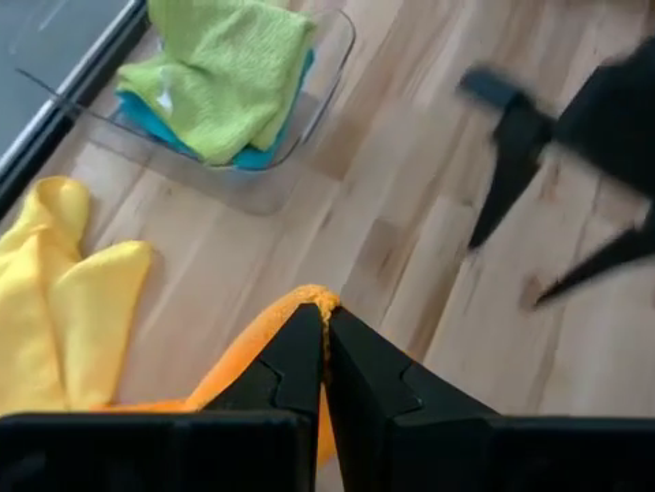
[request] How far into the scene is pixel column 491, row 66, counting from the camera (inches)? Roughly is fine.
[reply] Approximately 20 in.
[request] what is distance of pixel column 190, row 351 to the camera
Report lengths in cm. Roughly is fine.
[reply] Estimated at 37 cm.
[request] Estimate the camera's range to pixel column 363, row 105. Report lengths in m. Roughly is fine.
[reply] The depth is 0.47 m.
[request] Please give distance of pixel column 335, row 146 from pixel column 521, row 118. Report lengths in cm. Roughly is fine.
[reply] Estimated: 20 cm.
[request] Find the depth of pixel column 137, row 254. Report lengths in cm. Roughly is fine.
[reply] Looks like 37 cm.
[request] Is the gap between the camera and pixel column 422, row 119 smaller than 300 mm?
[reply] No
